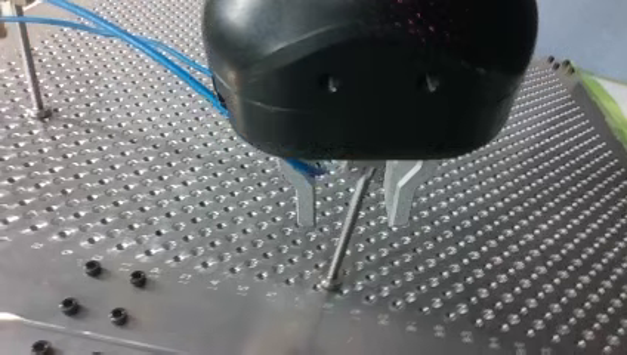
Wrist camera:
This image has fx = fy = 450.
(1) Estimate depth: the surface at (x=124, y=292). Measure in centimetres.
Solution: 29 centimetres
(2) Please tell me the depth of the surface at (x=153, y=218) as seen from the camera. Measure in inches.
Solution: 14 inches
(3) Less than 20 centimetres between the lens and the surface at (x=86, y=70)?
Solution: no
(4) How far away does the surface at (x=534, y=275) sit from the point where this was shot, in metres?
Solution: 0.38 metres
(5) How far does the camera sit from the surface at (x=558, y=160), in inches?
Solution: 21 inches
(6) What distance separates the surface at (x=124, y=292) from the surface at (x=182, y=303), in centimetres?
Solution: 4 centimetres
